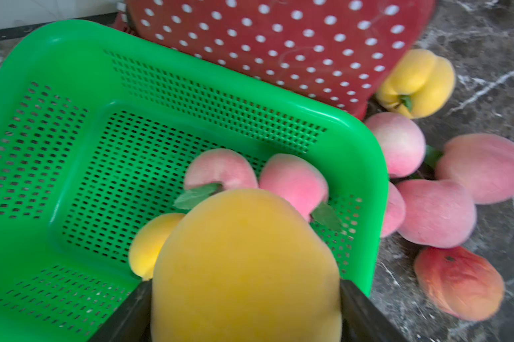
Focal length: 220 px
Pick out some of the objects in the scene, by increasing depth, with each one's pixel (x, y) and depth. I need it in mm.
1. small yellow fruit: [145, 249]; 205 mm
2. pink peach: [226, 167]; 221 mm
3. pink peach: [291, 177]; 223 mm
4. pink peach: [395, 214]; 233 mm
5. pink peach: [461, 283]; 233 mm
6. pink peach: [441, 214]; 234 mm
7. pink peach: [401, 141]; 247 mm
8. yellow bell pepper: [421, 83]; 265 mm

